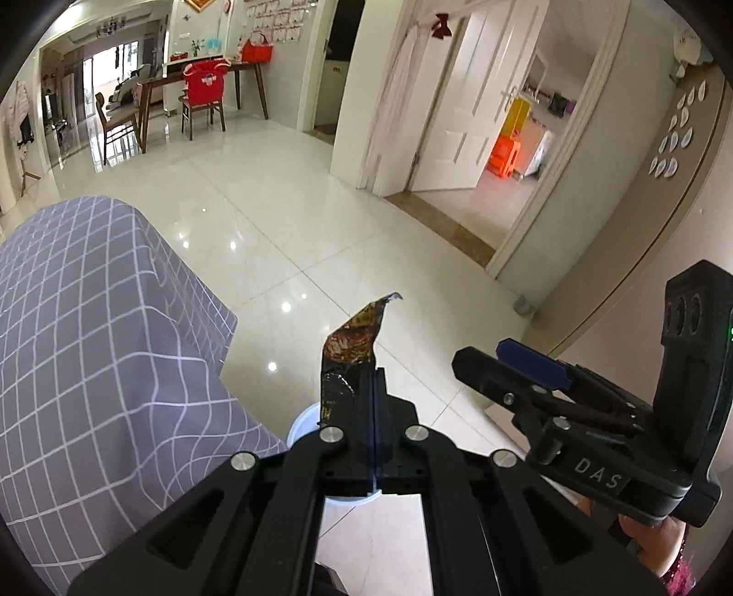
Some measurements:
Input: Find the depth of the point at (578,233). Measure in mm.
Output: 890 mm.
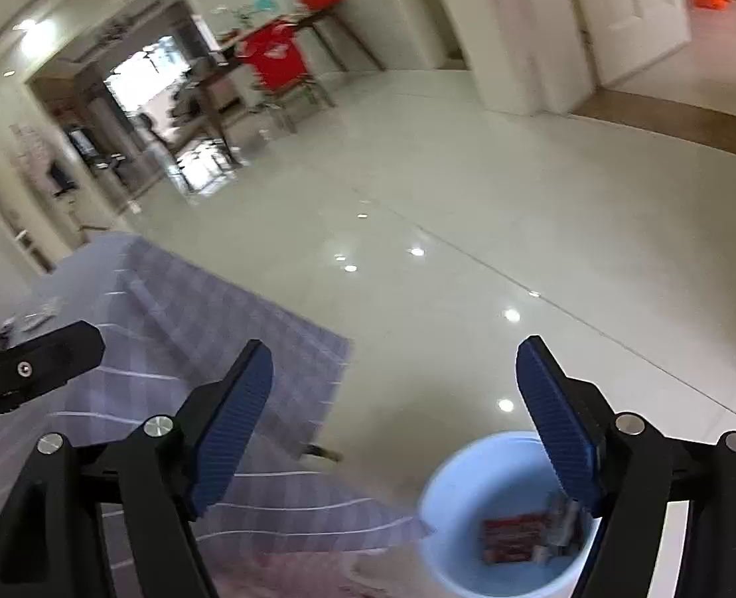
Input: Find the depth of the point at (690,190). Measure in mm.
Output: 839 mm.
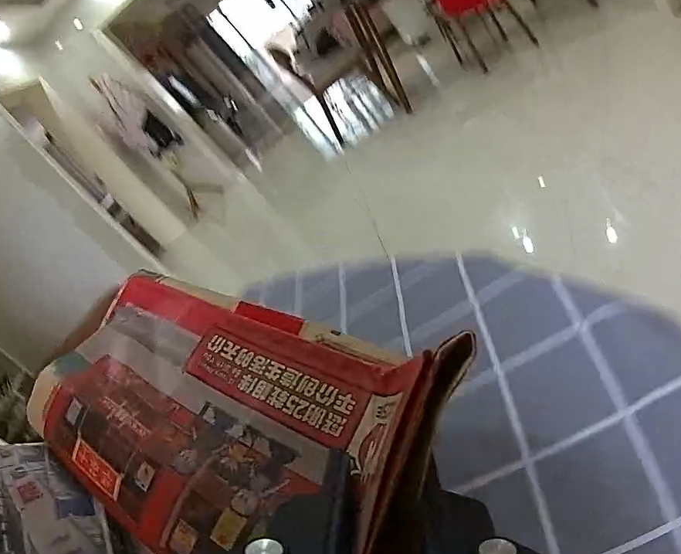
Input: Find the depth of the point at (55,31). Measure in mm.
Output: 3163 mm.
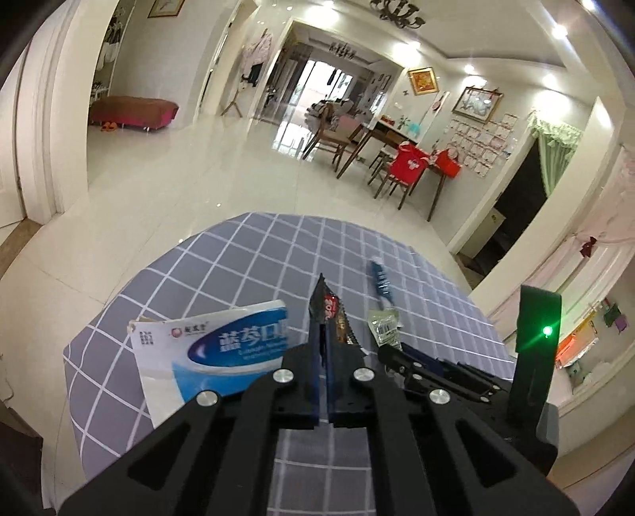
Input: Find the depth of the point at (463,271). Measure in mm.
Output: 2300 mm.
